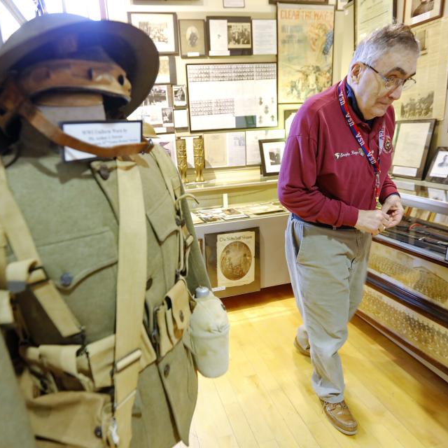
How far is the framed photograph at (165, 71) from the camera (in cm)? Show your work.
Endpoints: (165, 55), (165, 84)
Real size ~ 24.4 cm
Size in pixels = 84 - 55 = 29 px
Focal length ~ 320 px
Distance from the camera = focal length * real size / size in pixels = 320 * 24.4 / 29 = 269.2 cm
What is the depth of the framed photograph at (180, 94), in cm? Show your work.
Endpoints: (178, 84), (180, 107)
Real size ~ 19.5 cm
Size in pixels = sqrt((180 - 178)**2 + (107 - 84)**2) = 23 px
Distance from the camera = focal length * real size / size in pixels = 320 * 19.5 / 23 = 271.3 cm
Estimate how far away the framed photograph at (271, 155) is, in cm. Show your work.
Endpoints: (271, 139), (271, 176)
Real size ~ 35.3 cm
Size in pixels = 176 - 139 = 37 px
Distance from the camera = focal length * real size / size in pixels = 320 * 35.3 / 37 = 305.3 cm
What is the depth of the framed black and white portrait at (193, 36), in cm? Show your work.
Endpoints: (192, 19), (192, 57)
Real size ~ 31.6 cm
Size in pixels = 57 - 19 = 38 px
Distance from the camera = focal length * real size / size in pixels = 320 * 31.6 / 38 = 266.1 cm
